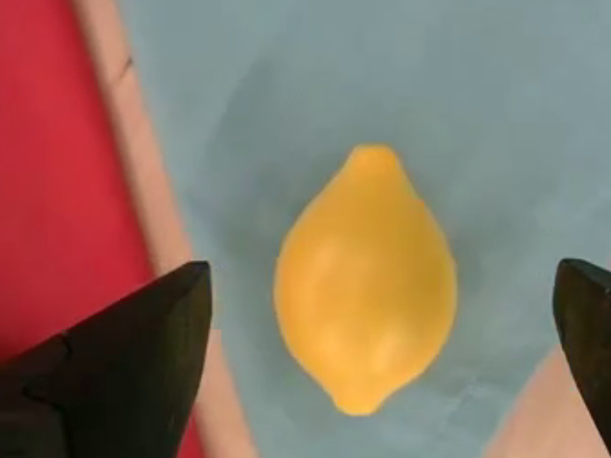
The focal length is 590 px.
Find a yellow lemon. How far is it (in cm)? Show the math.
Position in the image: (363, 281)
Opposite edges: (306, 207), (431, 365)
Size in the image = √((431 − 306)² + (365 − 207)²) = 201 px
Actual size ≈ 4.6 cm
Distance = focal length × actual size / size in the image = 590 × 4.6 / 201 = 13.5 cm
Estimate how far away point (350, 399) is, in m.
0.134
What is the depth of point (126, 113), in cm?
16.4
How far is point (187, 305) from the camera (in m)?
0.088
